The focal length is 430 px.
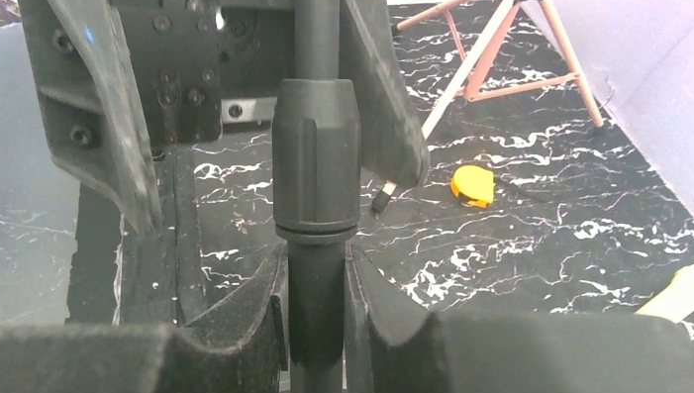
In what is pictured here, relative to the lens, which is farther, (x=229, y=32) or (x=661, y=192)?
(x=661, y=192)

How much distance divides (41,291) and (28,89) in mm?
353

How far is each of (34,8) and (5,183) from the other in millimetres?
544

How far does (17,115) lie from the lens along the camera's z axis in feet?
1.978

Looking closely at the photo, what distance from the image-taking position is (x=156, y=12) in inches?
5.81

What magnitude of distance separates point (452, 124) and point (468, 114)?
0.130 feet

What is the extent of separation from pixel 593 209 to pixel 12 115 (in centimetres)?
86.2

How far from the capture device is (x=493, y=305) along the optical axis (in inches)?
20.86

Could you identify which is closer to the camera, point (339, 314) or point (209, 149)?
point (339, 314)

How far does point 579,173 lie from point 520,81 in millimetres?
213

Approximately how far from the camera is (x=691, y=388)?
0.032 metres

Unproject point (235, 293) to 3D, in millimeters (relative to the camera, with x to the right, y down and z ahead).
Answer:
(-26, 22, 97)

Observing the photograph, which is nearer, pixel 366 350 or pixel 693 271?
pixel 366 350

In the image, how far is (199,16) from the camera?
155 mm

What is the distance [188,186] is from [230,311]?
0.525m

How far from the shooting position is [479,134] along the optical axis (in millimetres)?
699

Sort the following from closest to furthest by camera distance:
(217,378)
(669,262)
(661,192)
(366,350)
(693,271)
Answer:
(217,378) → (366,350) → (693,271) → (669,262) → (661,192)

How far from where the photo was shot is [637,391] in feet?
0.104

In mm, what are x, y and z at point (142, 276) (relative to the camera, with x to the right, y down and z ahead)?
(-242, 95, 492)

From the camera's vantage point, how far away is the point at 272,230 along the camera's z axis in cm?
55.0

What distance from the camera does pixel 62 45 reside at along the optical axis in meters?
0.131

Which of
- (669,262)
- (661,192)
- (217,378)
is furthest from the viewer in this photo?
(661,192)

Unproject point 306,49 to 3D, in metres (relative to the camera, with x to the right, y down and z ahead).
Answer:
(-0.011, -0.038, 0.110)
